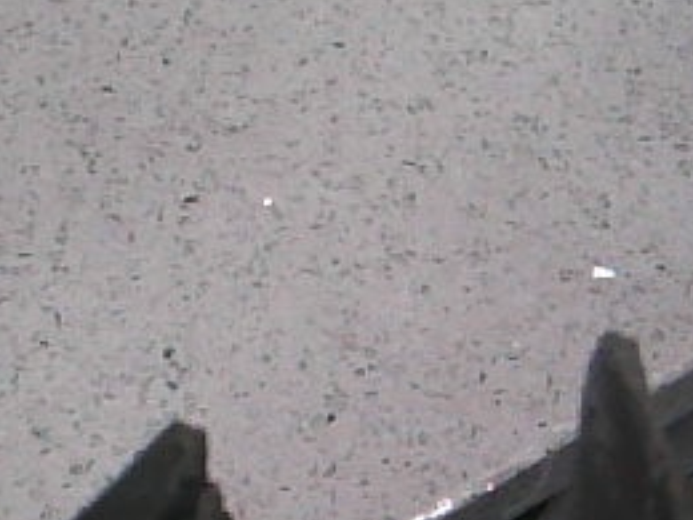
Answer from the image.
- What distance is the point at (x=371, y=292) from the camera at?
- Close to 30.8 cm.
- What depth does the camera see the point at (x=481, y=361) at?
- Around 30.0 cm.
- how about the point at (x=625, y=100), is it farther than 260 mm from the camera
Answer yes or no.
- yes
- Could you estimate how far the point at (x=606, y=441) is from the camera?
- About 12.0 cm from the camera.
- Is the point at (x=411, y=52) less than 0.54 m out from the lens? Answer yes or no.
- yes
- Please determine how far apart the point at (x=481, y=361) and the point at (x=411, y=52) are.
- About 9.2 cm, straight-line.
